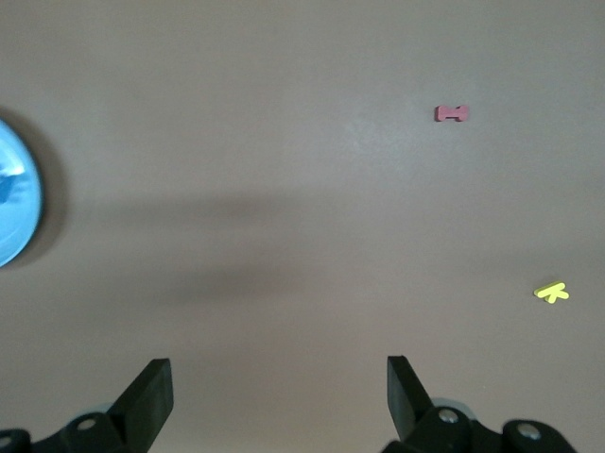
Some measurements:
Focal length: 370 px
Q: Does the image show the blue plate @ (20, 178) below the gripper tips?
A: no
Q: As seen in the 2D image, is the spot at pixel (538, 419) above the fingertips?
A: no
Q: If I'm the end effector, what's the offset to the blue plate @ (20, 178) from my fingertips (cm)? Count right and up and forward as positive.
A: [-29.5, 8.6, 24.2]
